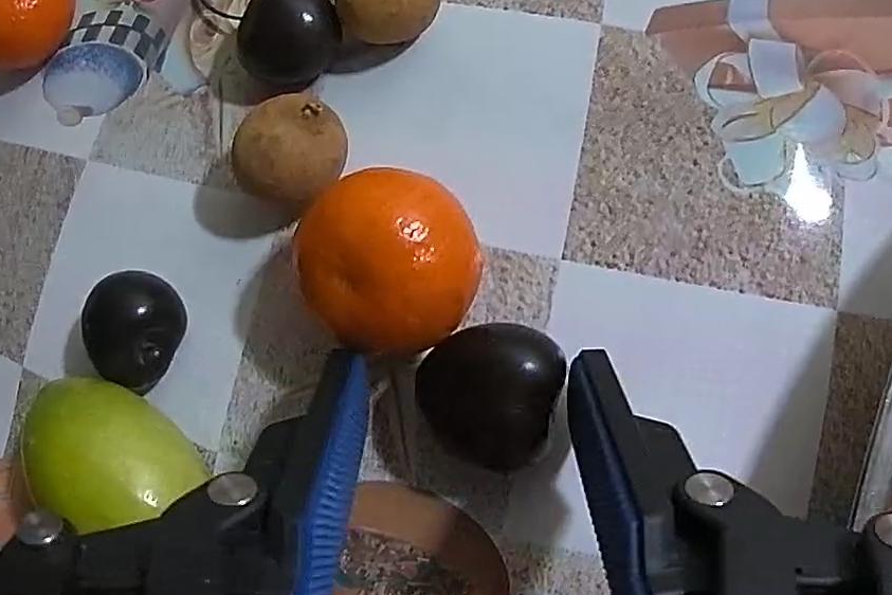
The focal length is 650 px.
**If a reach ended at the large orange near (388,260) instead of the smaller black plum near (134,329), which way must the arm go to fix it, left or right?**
left

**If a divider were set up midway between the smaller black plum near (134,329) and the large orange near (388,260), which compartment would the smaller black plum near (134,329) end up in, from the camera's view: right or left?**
left

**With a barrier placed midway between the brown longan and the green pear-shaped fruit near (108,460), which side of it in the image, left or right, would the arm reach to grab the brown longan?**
right

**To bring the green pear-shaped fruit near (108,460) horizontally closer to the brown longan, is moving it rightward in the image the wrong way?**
no

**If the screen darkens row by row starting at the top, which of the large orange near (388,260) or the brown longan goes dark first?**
the brown longan

